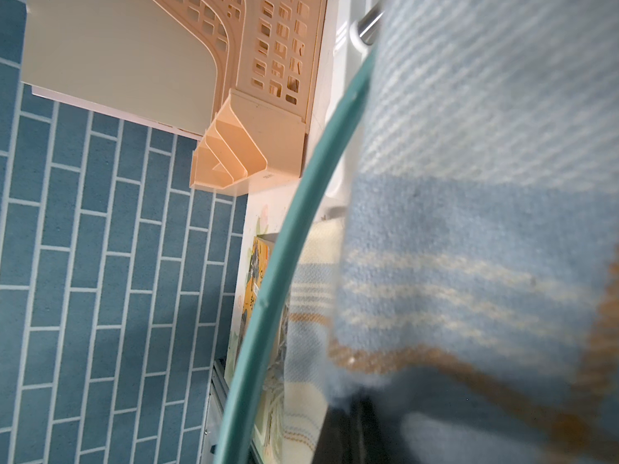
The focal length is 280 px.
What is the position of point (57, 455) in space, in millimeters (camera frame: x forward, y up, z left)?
(524, -363, 435)

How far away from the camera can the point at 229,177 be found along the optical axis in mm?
541

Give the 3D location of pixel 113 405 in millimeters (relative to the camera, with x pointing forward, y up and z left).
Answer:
(559, -306, 366)

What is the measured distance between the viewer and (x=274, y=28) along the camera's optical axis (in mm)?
331

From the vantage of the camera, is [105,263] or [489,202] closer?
[489,202]

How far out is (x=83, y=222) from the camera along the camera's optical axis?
0.529 metres

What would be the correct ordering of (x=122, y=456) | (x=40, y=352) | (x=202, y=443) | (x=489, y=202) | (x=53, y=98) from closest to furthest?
(x=489, y=202) → (x=53, y=98) → (x=40, y=352) → (x=122, y=456) → (x=202, y=443)

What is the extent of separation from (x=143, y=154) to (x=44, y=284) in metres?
0.254

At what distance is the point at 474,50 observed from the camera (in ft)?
0.185

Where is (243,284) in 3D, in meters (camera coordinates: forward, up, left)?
(0.526, -0.091, 0.118)

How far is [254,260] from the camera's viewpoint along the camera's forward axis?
45.2 centimetres

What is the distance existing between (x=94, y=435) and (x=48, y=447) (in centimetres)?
6.0

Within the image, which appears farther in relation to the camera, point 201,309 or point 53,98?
point 201,309

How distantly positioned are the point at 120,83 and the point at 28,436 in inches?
21.83

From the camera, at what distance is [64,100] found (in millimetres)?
458

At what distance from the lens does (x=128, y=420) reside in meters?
0.572

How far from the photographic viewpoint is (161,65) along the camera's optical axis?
454mm

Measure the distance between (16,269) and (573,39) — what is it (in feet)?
2.227

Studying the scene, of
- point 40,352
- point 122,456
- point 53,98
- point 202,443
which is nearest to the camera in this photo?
point 53,98

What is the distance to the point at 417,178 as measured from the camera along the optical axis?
0.065 metres

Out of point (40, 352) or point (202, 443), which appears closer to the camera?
point (40, 352)

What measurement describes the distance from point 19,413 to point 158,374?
190 millimetres

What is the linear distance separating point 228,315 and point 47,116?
0.437m
